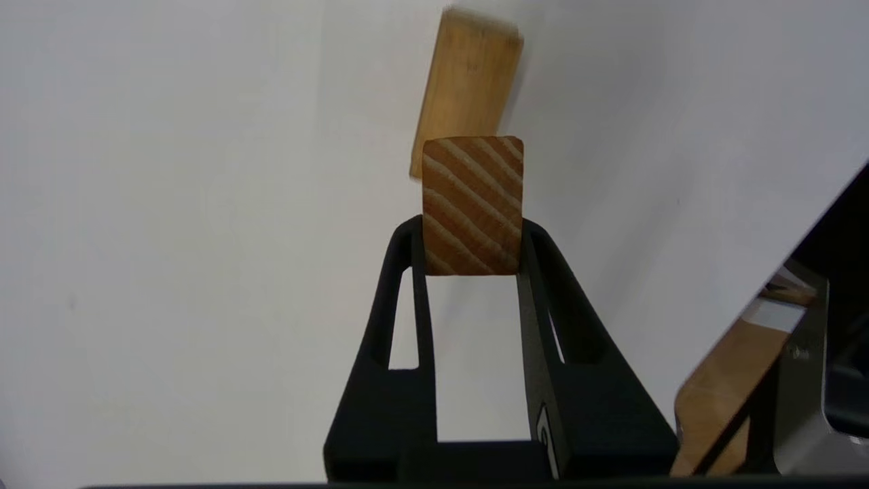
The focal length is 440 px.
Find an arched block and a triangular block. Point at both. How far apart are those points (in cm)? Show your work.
Arched block: at (468, 89), depth ≈ 15.6 cm
Triangular block: at (472, 204), depth ≈ 10.9 cm
Gap across the image ≈ 4.6 cm
Depth gap = 15.6 - 10.9 = 4.7 cm
Total distance = sqrt(gap across the image^2 + depth gap^2) = sqrt(4.6^2 + 4.7^2) = 6.6 cm
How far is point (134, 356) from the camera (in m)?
0.34
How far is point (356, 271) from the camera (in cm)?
26.4
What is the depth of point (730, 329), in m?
0.25
